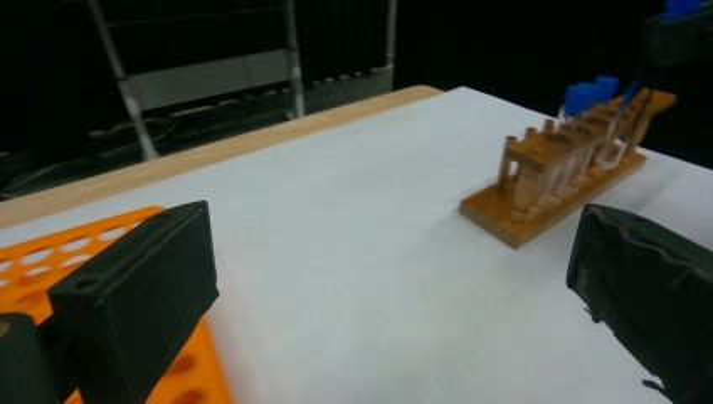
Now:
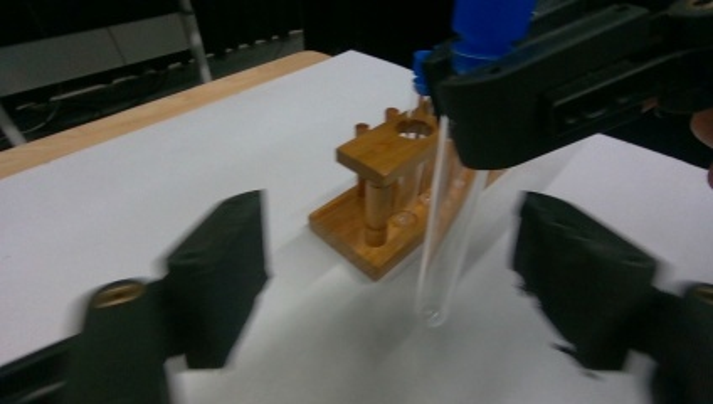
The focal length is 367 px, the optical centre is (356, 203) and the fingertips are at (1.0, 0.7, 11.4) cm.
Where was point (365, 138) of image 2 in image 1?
[525, 143]
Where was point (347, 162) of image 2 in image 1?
[513, 157]
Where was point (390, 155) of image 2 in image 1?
[547, 154]
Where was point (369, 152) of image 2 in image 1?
[531, 151]
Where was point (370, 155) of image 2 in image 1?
[533, 153]
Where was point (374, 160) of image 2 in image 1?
[536, 156]
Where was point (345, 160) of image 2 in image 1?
[512, 155]
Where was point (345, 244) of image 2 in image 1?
[491, 222]
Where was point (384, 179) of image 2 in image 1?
[543, 168]
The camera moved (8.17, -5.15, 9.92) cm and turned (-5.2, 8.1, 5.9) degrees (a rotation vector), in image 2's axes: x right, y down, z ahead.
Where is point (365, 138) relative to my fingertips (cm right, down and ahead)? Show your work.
Match in image 1: (525, 143)
Lens distortion: small
Corrected for the turn = (525, 143) rotated by (5.2, -8.1, -5.9) degrees = (460, 98)
Disparity in x = 460 - 365 = 95 px
Pixels from centre = 460 - 356 = 104 px
Depth = (focal length · move right - pixels from centre · move ahead) / disparity = (367 · 8.17 - 104 · 9.92) / 95 = (2998.39 - 1031.68) / 95 = 1966.71 / 95 = 20.7 cm
Right of the camera = (x - centre x) · depth / focal length = (365 - 356) · 20.7 / 367 = 0.5 cm
Down from the camera = (y - centre y) · depth / focal length = (138 - 203) · 20.7 / 367 = -3.7 cm
From the fingertips = (right, down, depth) - fingertips = (0.5, -3.7, 20.7) - (1.0, 0.7, 11.4) = (-0.5, -4.4, 9.3) cm
Between the fingers? no
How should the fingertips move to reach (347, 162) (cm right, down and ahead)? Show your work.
Match in image 1: (513, 157)
Lens distortion: small
Corrected for the turn = (513, 157) rotated by (5.2, -8.1, -5.9) degrees = (450, 113)
Disparity in x = 450 - 347 = 103 px
Pixels from centre = 450 - 356 = 94 px
Depth = (focal length · move right - pixels from centre · move ahead) / disparity = (367 · 8.17 - 94 · 9.92) / 103 = (2998.39 - 932.48) / 103 = 2065.91 / 103 = 20.1 cm
Right of the camera = (x - centre x) · depth / focal length = (347 - 356) · 20.1 / 367 = -0.5 cm
Down from the camera = (y - centre y) · depth / focal length = (162 - 203) · 20.1 / 367 = -2.2 cm
From the fingertips = (right, down, depth) - fingertips = (-0.5, -2.2, 20.1) - (1.0, 0.7, 11.4) = (-1.5, -2.9, 8.7) cm
Between the fingers? no
